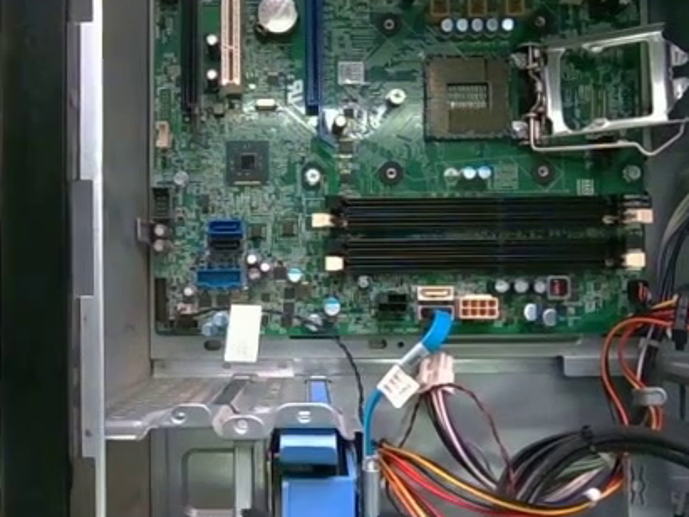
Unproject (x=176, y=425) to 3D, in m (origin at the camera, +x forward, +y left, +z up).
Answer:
(0.185, 0.048, -0.048)

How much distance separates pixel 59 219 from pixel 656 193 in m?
0.295

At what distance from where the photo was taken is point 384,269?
12.87 inches

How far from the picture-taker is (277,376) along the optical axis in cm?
31.4

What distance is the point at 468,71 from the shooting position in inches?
13.28

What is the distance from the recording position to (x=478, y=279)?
1.086 ft

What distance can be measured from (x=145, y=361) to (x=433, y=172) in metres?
0.170

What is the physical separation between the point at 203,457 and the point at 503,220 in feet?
0.635

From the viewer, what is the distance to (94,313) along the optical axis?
0.177 m

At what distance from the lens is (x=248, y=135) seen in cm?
33.1

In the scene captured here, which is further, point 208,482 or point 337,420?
point 208,482

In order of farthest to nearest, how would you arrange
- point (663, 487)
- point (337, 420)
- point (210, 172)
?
point (210, 172) → point (663, 487) → point (337, 420)

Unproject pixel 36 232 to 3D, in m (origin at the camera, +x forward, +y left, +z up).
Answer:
(0.171, 0.082, 0.007)

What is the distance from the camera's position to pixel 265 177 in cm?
32.9

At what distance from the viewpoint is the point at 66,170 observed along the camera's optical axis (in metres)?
0.173

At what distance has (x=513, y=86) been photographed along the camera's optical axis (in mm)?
339

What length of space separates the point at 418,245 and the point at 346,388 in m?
0.079

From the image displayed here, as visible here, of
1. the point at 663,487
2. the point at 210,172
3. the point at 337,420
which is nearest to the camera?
the point at 337,420

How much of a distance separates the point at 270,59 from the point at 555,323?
0.190 meters

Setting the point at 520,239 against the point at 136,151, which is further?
the point at 520,239

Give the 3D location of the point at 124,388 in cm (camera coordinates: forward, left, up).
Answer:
(28.4, 9.7, -5.7)

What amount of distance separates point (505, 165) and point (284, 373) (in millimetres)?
150
